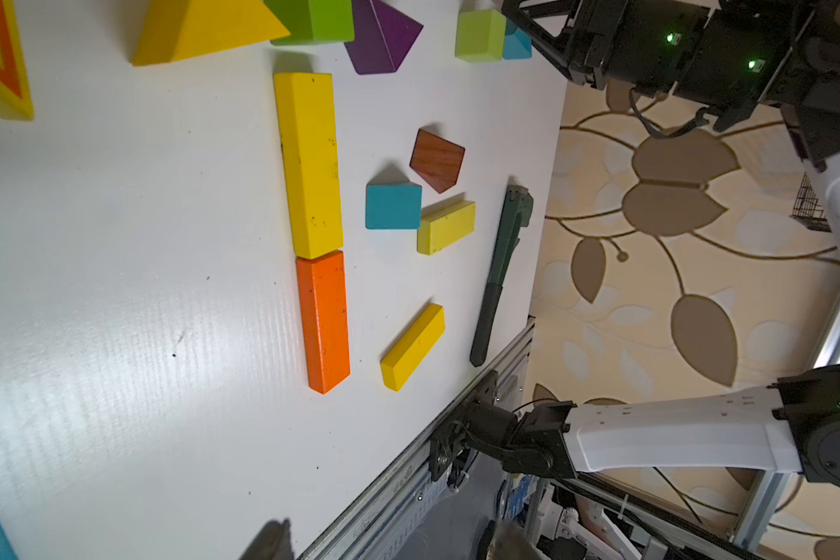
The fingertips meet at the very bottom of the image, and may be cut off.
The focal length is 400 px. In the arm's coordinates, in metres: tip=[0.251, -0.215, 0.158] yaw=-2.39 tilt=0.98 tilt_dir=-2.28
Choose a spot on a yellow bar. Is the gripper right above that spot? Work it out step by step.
Yellow bar: at (303, 91)
Going straight down, the gripper lands at: (106, 367)
Offset right in the image ≈ 0.108 m
Offset up in the image ≈ 0.106 m
Image right, in the arm's axes = (cos(yaw), sin(yaw)) = (cos(-2.39), sin(-2.39)) = (-0.731, -0.683)
Image up, in the arm's axes = (-sin(yaw), cos(yaw)) = (0.683, -0.731)
Move = offset right * image right + offset up * image up = 0.108 * (-0.731, -0.683) + 0.106 * (0.683, -0.731) = (-0.007, -0.151) m
New position = tip + move = (0.251, -0.215) + (-0.007, -0.151) = (0.244, -0.366) m
Length of the move = sqrt((-0.007)^2 + (-0.151)^2) = 0.151 m
Lined up (within 0.02 m)? 0.151 >= 0.02, so no
